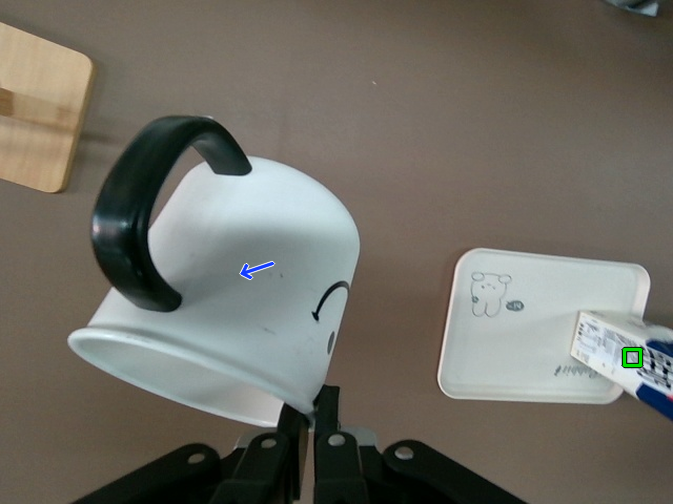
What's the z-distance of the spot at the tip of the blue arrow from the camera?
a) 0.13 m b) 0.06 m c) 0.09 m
a
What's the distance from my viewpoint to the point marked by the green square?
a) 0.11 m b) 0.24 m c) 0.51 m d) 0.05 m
c
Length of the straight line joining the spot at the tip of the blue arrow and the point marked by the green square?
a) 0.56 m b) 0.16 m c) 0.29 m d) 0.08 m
a
